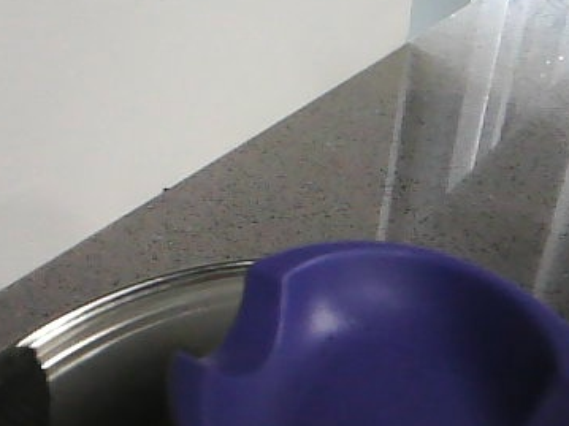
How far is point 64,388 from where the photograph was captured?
0.187 metres

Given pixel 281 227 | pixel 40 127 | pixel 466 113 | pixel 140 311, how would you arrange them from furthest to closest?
1. pixel 466 113
2. pixel 281 227
3. pixel 40 127
4. pixel 140 311

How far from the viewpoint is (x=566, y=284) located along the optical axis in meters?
0.460

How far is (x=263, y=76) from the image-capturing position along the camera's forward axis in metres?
0.571

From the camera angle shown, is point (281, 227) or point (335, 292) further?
point (281, 227)

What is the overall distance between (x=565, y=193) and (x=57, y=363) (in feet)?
1.453

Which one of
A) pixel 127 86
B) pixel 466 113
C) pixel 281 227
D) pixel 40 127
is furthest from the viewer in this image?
pixel 466 113

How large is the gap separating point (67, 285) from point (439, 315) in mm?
336

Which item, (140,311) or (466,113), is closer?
(140,311)

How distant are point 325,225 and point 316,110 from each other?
0.539ft

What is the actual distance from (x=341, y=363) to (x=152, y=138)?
38.4 cm

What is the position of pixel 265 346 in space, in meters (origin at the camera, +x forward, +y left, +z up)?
(0.121, 0.003, -0.021)

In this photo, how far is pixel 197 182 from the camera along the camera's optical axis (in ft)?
1.734

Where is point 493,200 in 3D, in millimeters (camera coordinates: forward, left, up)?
(536, -145, 9)

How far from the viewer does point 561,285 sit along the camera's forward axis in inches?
18.11

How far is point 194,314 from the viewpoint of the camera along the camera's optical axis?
0.205 m

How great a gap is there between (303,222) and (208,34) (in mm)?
134

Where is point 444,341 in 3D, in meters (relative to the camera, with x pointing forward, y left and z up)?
(0.125, -0.026, -0.021)

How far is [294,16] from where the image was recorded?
57.3 centimetres

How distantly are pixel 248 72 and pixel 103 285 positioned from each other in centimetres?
19.7

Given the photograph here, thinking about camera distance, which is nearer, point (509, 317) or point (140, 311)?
point (509, 317)

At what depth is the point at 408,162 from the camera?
0.572 meters

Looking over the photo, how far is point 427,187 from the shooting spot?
545 mm
